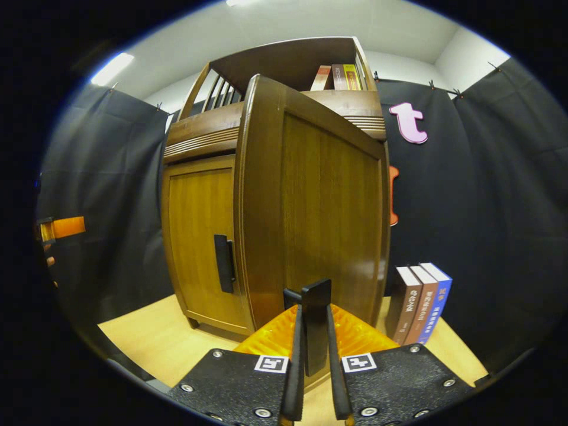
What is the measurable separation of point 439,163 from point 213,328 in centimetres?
133.2

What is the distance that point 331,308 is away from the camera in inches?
5.06

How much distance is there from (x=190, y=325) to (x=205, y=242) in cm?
42.2

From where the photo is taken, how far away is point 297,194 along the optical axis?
17.5 centimetres

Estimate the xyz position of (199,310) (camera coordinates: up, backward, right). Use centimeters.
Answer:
(-33.3, -47.1, -27.2)

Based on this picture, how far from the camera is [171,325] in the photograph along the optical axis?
49.9cm

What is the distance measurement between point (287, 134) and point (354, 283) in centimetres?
24.7

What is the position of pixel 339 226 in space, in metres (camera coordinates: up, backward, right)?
(-0.019, -0.223, 0.068)

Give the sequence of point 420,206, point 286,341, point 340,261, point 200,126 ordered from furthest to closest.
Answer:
point 420,206 > point 200,126 > point 340,261 > point 286,341

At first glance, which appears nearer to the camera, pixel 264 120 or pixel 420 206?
pixel 264 120

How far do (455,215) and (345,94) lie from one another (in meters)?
0.87

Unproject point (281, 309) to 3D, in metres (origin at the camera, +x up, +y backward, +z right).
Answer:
(-0.102, -0.158, -0.005)

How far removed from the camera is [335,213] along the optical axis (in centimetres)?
21.6

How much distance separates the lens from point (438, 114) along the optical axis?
67.5cm

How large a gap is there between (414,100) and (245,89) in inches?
38.61

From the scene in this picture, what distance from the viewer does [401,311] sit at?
1.157 ft

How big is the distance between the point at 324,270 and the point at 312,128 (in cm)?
18.2

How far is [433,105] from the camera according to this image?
68.3cm

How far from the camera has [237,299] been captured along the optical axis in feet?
1.38

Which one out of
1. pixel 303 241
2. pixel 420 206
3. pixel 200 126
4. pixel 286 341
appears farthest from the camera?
pixel 420 206

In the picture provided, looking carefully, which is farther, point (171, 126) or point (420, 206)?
point (420, 206)

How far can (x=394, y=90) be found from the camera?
772 mm

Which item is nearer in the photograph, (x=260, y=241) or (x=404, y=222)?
(x=260, y=241)
